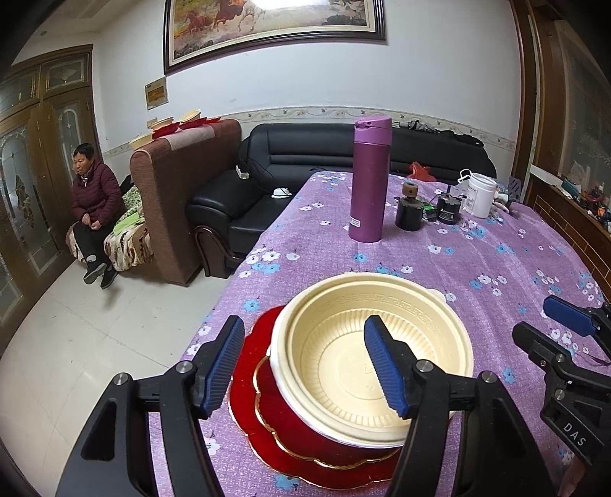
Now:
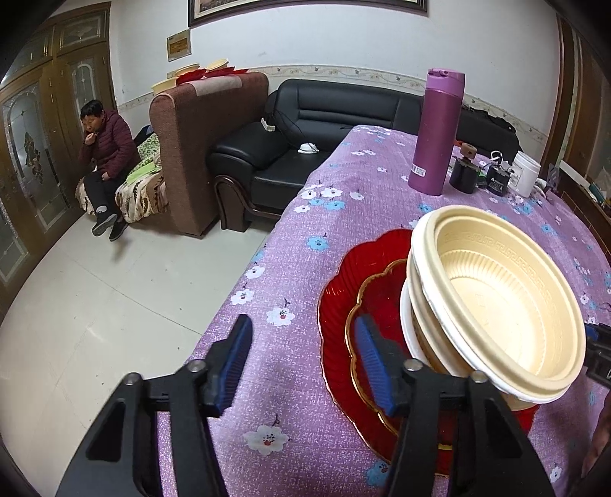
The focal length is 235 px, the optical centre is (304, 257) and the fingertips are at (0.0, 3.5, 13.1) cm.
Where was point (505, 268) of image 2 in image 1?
[402, 318]
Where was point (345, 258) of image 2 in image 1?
[257, 322]
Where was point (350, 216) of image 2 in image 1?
[282, 278]
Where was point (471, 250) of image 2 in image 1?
[363, 308]
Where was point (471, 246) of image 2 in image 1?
[362, 305]
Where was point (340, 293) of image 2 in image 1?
[253, 351]
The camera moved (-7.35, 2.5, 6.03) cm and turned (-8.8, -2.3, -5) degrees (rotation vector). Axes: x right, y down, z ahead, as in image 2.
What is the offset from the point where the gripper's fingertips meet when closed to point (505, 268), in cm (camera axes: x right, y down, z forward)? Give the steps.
In image 1: (402, 318)
Lens distortion: too large to triangulate
Estimated depth ≈ 14.4 cm
Right of the camera ≈ 16.9 cm
Down from the camera ≈ 1.0 cm
From the fingertips = (right, down, depth) − fingertips = (16.9, 1.0, 14.4) − (0.0, 3.5, 13.1) = (16.9, -2.5, 1.3) cm
Between the fingers? no
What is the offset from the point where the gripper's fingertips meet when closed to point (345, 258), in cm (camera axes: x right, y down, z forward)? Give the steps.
In image 1: (257, 322)
Lens distortion: small
With the camera's turn undone = (257, 322) rotated by (8.8, 2.3, 5) degrees = (264, 280)
Parallax in x = 264 − 345 = -81 px
Pixels from centre = 264 − 304 = -40 px
Depth = (focal length × move right − pixels from centre × move ahead) ÷ parallax = (235 × (-7.35) − (-40) × 6.03) ÷ (-81) = (-1727.25 − (-241.2)) ÷ (-81) = -1486.05 ÷ (-81) = 18.3 cm
Right of the camera = (x − centre x) × depth ÷ focal length = (345 − 304) × 18.3 ÷ 235 = 3.2 cm
Down from the camera = (y − centre y) × depth ÷ focal length = (258 − 257) × 18.3 ÷ 235 = 0.1 cm
From the fingertips = (right, down, depth) − fingertips = (3.2, 0.1, 18.3) − (0.0, 3.5, 13.1) = (3.2, -3.4, 5.2) cm
Between the fingers? no
